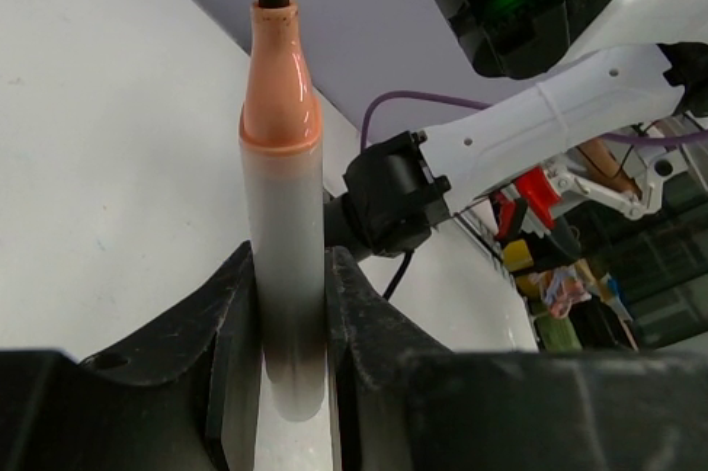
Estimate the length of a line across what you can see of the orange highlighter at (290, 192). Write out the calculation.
Real size ≈ 1.4 cm
Edges: (245, 193), (321, 192)
Apparent size = √((321 - 245)² + (193 - 192)²) = 76 px
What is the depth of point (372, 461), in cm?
3.1
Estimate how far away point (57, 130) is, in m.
0.372
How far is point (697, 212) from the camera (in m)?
3.919
